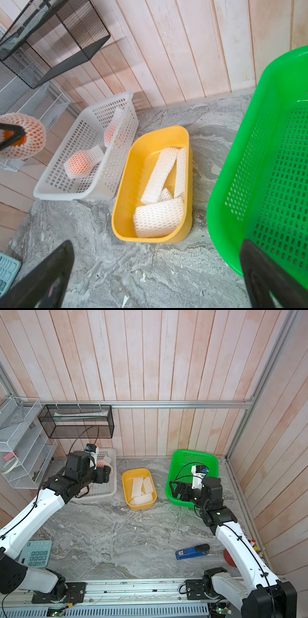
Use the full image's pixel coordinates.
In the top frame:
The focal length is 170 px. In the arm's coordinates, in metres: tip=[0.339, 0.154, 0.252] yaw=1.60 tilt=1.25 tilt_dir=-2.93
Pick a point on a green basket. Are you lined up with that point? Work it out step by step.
Green basket: at (249, 127)
Where the gripper would land if lowered vertically: (238, 295)
Offset right in the image ~ 0.093 m
Offset up in the image ~ 0.190 m
Image right, in the arm's axes = (cos(yaw), sin(yaw)) = (cos(1.60), sin(1.60)) = (-0.029, 1.000)
Image up, in the arm's axes = (-sin(yaw), cos(yaw)) = (-1.000, -0.029)
Move = offset right * image right + offset up * image up = 0.093 * (-0.029, 1.000) + 0.190 * (-1.000, -0.029) = (-0.193, 0.087) m
New position = tip + move = (0.339, 0.154) + (-0.193, 0.087) = (0.146, 0.241) m
Length of the move = sqrt((-0.193)**2 + 0.087**2) = 0.212 m
Lined up (within 0.02 m)? 0.212 >= 0.02, so no
